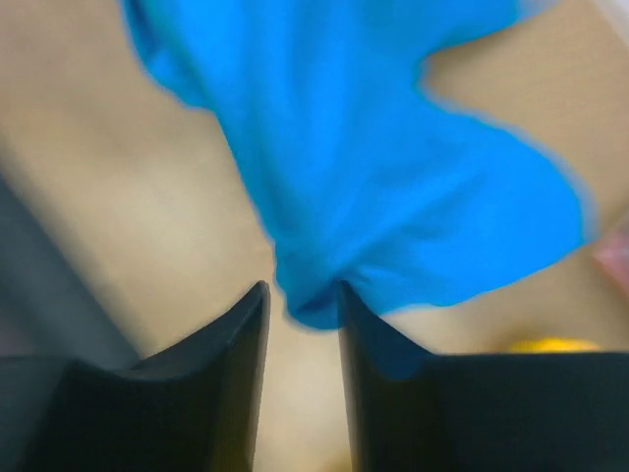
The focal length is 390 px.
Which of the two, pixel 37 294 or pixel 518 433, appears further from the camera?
pixel 37 294

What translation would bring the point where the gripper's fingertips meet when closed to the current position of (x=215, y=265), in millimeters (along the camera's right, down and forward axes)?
(-113, 11, 306)

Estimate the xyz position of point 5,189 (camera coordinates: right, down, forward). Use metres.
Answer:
(-0.366, -0.058, 0.452)

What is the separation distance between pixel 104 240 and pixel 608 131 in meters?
0.61

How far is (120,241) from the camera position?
1.489ft

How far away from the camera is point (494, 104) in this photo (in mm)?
459

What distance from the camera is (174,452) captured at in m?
0.06

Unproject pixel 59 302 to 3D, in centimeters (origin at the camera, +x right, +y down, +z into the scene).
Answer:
(-30.3, 7.5, 45.3)

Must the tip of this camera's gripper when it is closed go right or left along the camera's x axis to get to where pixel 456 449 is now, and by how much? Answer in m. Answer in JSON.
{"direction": "right", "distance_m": 0.019}

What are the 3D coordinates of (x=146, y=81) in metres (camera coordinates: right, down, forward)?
(-0.200, -0.186, 0.453)

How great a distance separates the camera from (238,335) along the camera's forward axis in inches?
3.91

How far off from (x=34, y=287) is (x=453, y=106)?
0.54 metres

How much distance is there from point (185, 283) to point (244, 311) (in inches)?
14.45

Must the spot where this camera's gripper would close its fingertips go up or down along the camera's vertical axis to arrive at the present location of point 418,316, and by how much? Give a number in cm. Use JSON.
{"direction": "down", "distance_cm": 7.2}

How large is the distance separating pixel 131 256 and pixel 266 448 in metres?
0.28

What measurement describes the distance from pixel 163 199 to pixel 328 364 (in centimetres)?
27.4

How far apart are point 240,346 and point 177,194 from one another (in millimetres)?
388

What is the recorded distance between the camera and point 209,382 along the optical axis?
76 mm

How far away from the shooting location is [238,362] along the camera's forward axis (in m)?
0.10

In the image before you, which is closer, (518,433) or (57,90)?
(518,433)

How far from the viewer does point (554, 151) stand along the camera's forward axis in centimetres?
45.9

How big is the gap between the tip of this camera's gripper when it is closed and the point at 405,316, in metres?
0.34

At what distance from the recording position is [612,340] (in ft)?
1.51

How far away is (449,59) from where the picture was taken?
1.500 ft
